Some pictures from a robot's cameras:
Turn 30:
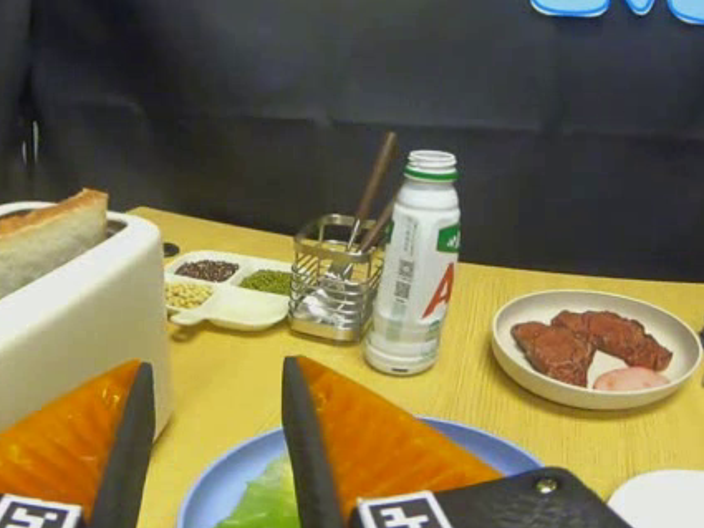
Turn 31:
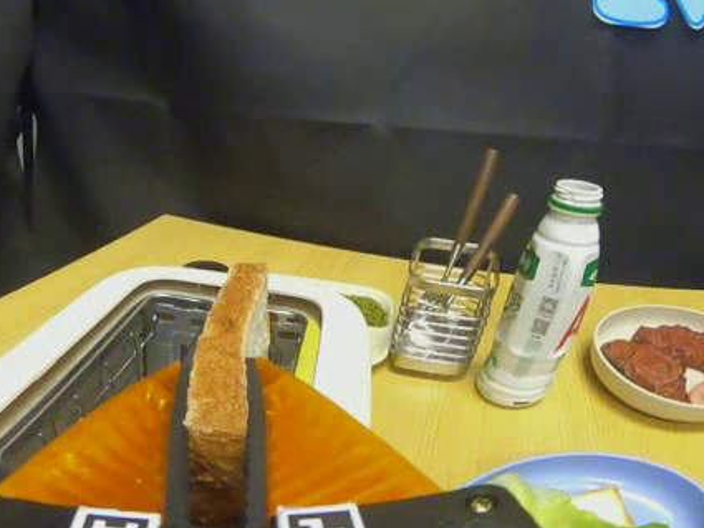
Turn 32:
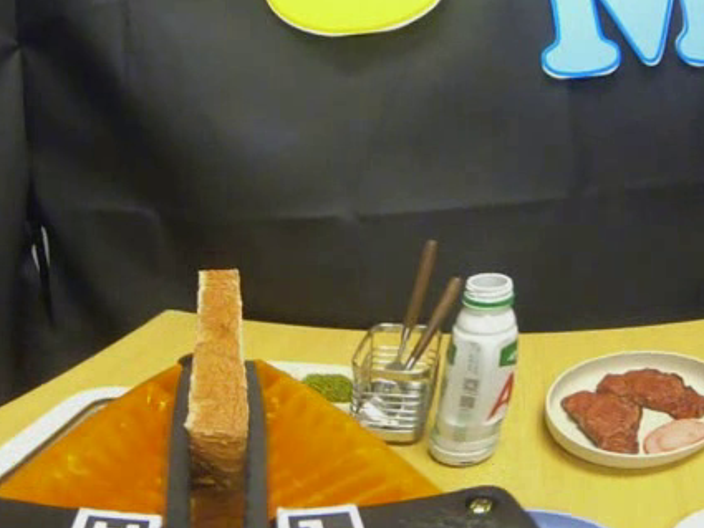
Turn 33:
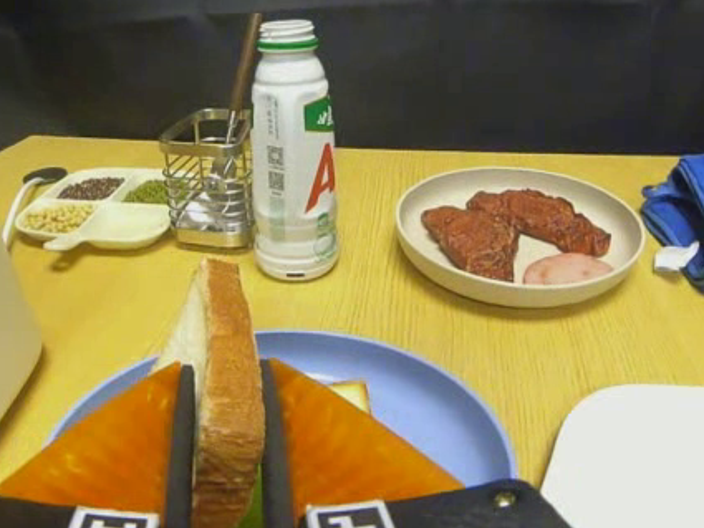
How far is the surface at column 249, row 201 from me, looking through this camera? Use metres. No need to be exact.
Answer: 0.43
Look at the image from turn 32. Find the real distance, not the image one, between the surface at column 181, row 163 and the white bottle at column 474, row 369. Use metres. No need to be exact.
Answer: 0.56
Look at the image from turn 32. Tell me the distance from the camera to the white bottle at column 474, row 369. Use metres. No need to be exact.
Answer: 0.41
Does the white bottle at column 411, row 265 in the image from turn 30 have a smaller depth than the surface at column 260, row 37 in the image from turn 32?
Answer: Yes
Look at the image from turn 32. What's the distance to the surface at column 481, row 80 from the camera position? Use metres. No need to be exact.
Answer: 0.66
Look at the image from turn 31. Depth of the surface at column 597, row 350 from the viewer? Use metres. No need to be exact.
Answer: 0.46
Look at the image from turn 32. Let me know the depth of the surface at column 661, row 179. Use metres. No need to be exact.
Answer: 0.65
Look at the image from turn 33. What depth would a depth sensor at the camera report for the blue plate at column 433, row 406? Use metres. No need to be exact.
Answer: 0.29
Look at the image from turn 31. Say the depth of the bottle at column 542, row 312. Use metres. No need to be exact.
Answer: 0.38
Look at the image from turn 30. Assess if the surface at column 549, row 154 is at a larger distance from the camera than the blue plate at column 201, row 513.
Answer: Yes
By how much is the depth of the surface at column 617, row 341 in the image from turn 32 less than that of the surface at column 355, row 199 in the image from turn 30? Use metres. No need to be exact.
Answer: 0.11
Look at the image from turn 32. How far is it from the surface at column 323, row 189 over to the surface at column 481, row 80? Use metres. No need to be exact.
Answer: 0.28
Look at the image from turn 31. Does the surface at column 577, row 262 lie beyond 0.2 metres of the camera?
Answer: Yes
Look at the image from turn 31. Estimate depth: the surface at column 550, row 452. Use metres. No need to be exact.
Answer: 0.37
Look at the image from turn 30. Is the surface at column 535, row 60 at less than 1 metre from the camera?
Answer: Yes
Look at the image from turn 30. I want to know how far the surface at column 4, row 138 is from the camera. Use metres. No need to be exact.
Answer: 0.76
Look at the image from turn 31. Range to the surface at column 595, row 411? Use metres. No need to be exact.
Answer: 0.42
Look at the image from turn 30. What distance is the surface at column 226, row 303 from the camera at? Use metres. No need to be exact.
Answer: 0.51
